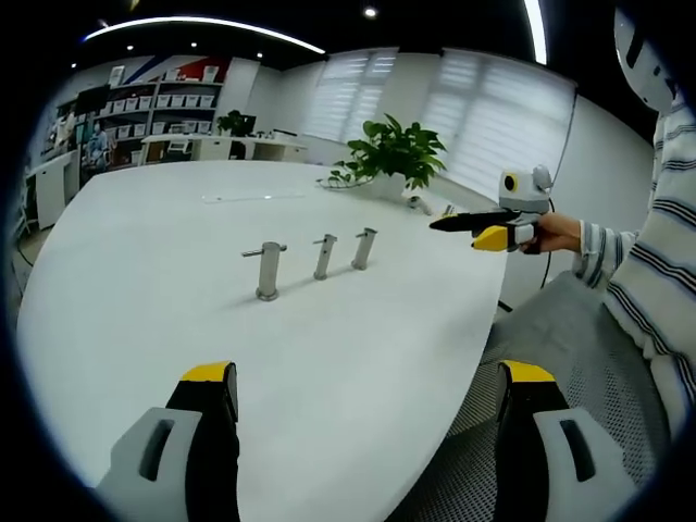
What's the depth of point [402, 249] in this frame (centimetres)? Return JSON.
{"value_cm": 50.3}

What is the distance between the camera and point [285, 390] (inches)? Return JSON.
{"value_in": 6.3}

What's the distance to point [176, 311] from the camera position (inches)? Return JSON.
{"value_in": 7.0}

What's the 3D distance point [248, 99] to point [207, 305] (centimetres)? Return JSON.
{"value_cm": 548.1}

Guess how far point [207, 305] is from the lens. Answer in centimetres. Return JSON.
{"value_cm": 20.3}

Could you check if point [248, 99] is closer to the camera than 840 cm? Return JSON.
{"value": true}

